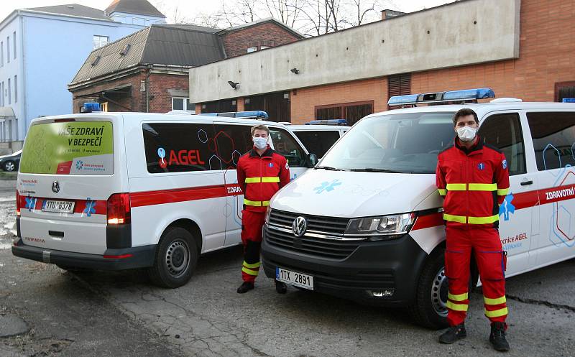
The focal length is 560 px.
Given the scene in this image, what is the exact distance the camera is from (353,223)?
4.62m

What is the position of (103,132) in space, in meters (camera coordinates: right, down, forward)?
(-1.93, -0.48, 5.82)

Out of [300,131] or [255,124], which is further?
[300,131]

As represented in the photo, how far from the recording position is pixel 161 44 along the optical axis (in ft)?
91.8

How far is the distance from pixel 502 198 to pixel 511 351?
122cm

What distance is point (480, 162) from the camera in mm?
4480

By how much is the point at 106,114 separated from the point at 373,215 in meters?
3.07

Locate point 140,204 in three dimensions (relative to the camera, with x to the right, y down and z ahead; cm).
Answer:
(-154, 27, 582)

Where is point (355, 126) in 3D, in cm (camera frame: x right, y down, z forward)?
(77, -59, 634)

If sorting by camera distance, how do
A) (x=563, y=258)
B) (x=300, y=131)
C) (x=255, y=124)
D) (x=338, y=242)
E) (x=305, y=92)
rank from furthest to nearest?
(x=305, y=92) > (x=300, y=131) > (x=255, y=124) > (x=563, y=258) > (x=338, y=242)

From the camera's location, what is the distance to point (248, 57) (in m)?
21.1

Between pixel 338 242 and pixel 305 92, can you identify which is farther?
pixel 305 92

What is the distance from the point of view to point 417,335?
4719mm

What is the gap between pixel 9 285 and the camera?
6.53 m

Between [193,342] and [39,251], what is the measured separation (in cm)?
241

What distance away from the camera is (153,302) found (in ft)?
19.2

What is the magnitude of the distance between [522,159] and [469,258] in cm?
160

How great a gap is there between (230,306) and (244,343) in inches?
41.8

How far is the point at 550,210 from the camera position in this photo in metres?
5.72

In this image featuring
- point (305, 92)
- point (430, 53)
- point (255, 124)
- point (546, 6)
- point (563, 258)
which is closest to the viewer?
point (563, 258)

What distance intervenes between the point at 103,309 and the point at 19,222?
1.66 m

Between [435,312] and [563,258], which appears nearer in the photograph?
[435,312]

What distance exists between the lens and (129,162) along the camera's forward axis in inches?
227
